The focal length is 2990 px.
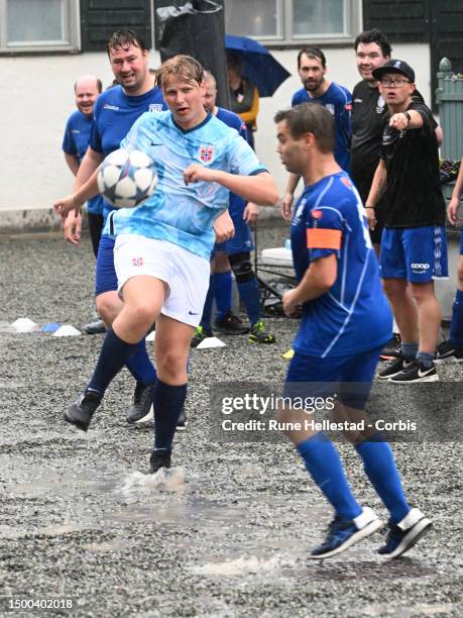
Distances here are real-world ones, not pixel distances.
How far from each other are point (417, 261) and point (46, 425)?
3.18m

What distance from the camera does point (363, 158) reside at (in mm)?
20500

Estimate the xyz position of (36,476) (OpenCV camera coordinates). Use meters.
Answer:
(-0.89, 0.76, 13.63)

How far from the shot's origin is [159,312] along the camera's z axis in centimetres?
1316

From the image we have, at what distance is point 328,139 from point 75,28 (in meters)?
27.0

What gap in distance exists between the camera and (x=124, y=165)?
1303 cm

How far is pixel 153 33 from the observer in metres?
37.5

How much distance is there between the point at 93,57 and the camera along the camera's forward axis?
3728cm

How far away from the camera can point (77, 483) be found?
43.7 ft

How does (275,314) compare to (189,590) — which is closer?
(189,590)

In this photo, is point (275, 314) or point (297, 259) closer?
point (297, 259)

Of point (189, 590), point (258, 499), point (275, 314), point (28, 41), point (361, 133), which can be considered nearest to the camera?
point (189, 590)

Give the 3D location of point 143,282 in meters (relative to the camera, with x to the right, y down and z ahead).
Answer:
(-0.38, -0.12, 13.01)

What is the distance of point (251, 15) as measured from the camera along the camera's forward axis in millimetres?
38906

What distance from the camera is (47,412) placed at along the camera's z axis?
1672 cm

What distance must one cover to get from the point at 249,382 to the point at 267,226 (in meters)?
20.2

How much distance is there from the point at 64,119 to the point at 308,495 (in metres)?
25.0

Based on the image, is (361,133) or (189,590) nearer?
(189,590)

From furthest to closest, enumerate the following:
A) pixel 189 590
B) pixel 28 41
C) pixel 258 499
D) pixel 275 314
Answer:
1. pixel 28 41
2. pixel 275 314
3. pixel 258 499
4. pixel 189 590

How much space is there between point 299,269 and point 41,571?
1.43 metres

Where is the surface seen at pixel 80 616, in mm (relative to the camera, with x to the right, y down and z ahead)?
(-480, 974, 9484)

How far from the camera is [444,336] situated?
69.6ft

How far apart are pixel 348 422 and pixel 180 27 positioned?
12797 millimetres
